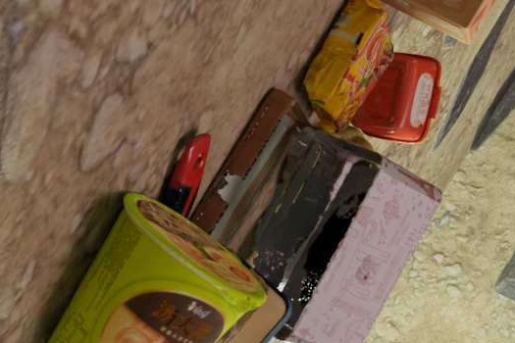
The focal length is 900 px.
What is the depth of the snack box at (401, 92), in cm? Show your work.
Endpoints: (431, 57), (382, 139)
True size ≈ 9.8 cm
Apparent size = √((431 − 382)² + (139 − 57)²) = 96 px
Distance = focal length × true size / apparent size = 900 × 9.8 / 96 = 91.9 cm
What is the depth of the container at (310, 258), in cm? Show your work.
Endpoints: (352, 213), (284, 295)
True size ≈ 11.0 cm
Apparent size = √((352 − 284)² + (295 − 213)²) = 107 px
Distance = focal length × true size / apparent size = 900 × 11.0 / 107 = 92.5 cm
